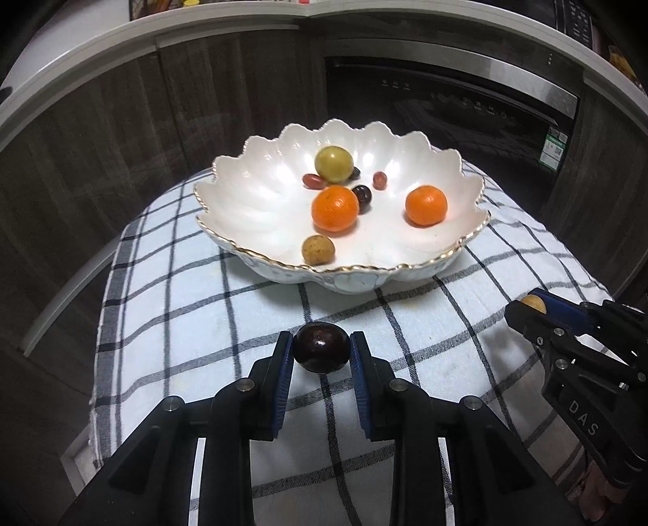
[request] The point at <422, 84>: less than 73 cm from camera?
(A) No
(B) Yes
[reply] (B)
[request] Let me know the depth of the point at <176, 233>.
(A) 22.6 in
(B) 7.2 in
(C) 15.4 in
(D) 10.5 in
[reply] (D)
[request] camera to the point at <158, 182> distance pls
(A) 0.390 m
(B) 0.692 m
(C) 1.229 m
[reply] (A)
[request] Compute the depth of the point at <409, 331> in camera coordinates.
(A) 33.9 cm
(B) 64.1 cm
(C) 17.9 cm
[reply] (C)
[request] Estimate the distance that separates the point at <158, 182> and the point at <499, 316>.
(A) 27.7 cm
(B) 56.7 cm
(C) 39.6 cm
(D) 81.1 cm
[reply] (B)
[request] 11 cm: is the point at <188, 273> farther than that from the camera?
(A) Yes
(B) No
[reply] (A)
